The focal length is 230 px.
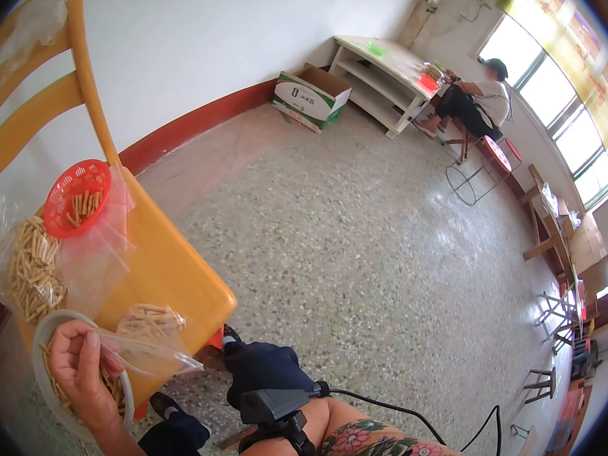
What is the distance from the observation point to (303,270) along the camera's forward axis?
81.5 cm

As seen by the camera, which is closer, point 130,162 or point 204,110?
point 130,162

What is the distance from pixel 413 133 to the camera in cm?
151.4

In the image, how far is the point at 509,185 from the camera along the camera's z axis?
6.680 ft

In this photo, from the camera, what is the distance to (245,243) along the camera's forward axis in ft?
2.60

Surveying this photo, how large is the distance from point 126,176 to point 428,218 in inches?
50.82

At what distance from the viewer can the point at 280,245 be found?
2.724 feet

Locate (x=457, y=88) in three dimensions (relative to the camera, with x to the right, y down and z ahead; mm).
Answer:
(1241, -1108, 1322)

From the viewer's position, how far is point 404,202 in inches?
44.72

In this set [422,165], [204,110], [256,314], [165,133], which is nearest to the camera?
[256,314]

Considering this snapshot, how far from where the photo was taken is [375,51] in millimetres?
1105

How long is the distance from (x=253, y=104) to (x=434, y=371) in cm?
157.4

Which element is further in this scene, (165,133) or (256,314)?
(165,133)

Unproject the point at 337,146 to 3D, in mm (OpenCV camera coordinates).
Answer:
(179, -428, 1174)

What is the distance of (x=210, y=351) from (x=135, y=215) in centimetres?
47.3

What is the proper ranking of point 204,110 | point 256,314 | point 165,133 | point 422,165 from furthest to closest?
point 422,165 → point 204,110 → point 165,133 → point 256,314

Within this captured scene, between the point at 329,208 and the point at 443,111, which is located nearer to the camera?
the point at 329,208

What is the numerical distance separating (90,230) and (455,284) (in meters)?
1.40

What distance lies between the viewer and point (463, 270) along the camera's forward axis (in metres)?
1.08

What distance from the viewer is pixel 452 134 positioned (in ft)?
5.83

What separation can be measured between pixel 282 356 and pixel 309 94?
3.638ft

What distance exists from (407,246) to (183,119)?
3.747 feet

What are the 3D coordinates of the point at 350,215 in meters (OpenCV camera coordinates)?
(0.198, -0.053, 0.980)
